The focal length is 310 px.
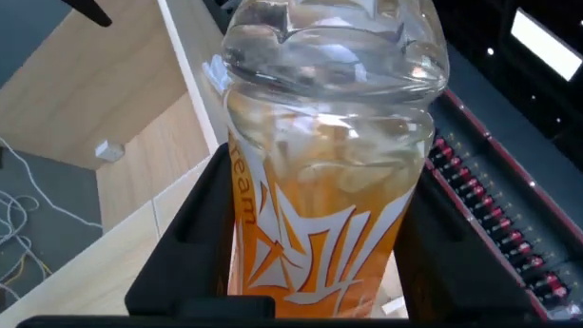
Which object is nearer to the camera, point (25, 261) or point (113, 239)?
point (113, 239)

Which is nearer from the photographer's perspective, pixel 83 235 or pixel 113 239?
pixel 113 239

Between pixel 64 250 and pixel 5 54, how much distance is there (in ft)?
2.300

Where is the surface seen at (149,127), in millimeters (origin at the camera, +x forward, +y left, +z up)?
(1355, 625, 159)

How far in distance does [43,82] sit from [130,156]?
0.425m

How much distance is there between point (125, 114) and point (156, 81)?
0.667 ft

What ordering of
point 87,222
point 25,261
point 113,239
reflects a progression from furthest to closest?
point 87,222 → point 25,261 → point 113,239

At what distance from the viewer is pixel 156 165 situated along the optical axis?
126.1 cm

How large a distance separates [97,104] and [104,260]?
0.944 meters

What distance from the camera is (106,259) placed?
1.470 ft

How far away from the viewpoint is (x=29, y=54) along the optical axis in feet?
3.357

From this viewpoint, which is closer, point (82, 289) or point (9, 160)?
point (82, 289)

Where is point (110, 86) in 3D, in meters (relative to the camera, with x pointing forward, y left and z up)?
(1.149, 0.678, 0.289)

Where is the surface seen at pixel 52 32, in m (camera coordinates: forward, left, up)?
(0.962, 0.754, 0.415)

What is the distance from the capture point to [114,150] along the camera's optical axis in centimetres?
133.7

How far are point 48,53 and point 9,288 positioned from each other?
743 millimetres

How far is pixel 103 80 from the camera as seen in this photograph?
1.119m

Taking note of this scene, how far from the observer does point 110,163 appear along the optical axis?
1.414 meters

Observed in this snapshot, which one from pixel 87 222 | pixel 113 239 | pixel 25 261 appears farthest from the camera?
pixel 87 222

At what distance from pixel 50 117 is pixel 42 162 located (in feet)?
0.820

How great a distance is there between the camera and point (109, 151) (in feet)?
4.352

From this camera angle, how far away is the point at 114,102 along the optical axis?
120.4cm

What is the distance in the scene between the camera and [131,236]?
1.427ft
